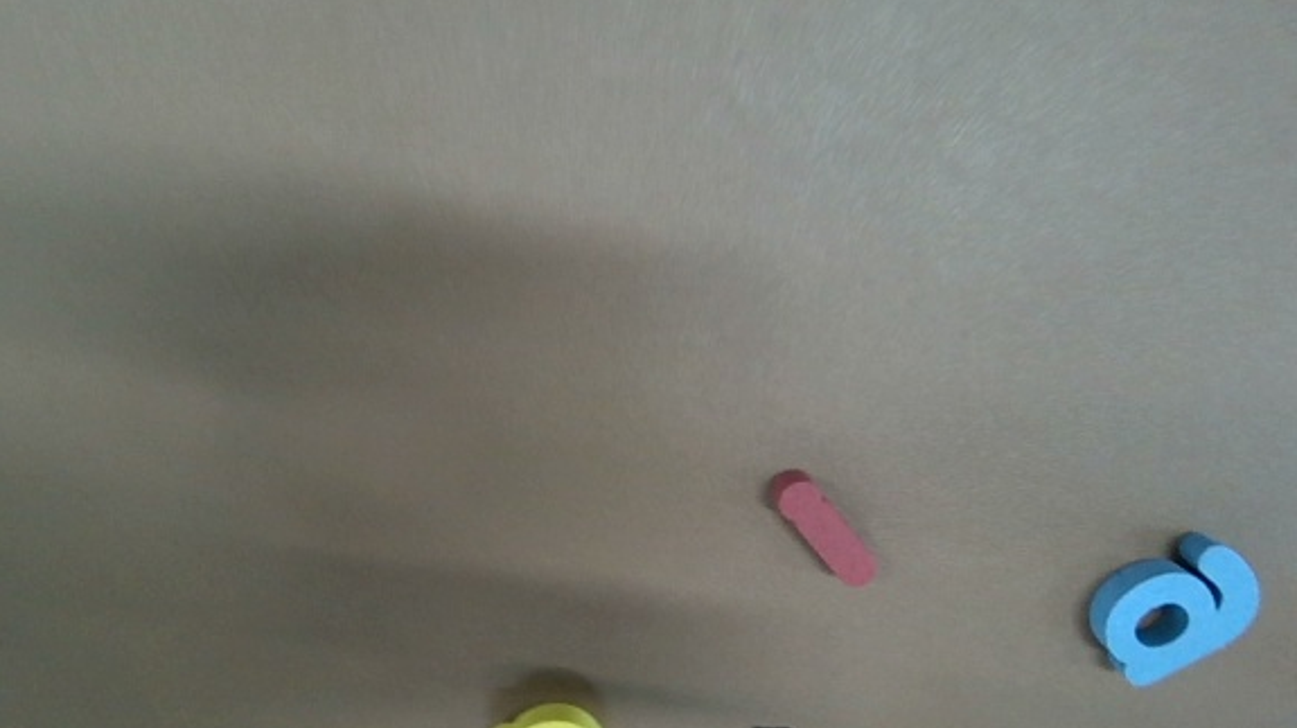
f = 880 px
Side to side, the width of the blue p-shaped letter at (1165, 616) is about two centimetres.
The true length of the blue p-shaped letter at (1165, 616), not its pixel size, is three centimetres.
